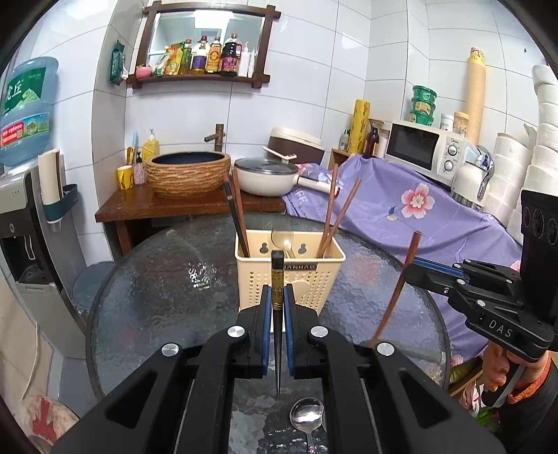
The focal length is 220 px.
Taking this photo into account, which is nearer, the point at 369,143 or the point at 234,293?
the point at 234,293

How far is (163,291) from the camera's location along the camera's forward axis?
0.375 meters

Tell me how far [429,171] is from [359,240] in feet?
1.805

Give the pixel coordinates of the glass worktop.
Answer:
(157, 279)

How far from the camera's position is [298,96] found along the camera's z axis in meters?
1.091

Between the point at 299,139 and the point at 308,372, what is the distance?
1.085 metres

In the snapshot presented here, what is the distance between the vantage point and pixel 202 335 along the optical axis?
310 mm

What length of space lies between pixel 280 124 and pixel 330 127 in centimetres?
35.6

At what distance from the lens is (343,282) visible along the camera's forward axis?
1.554ft

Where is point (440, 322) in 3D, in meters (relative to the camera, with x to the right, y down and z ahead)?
(0.372, 0.201, 0.357)

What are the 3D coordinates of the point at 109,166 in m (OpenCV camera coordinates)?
(-0.779, -0.316, 0.718)

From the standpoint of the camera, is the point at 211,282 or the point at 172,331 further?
the point at 211,282

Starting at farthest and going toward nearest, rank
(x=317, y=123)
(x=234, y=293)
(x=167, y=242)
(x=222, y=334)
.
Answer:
(x=317, y=123) → (x=167, y=242) → (x=234, y=293) → (x=222, y=334)

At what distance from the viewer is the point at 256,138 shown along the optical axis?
3.776 feet

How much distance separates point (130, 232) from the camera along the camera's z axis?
2.463 ft

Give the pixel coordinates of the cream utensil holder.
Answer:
[289, 279]

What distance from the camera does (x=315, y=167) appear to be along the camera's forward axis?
102.9cm

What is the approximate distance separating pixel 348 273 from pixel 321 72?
1237 mm

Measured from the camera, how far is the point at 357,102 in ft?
3.504
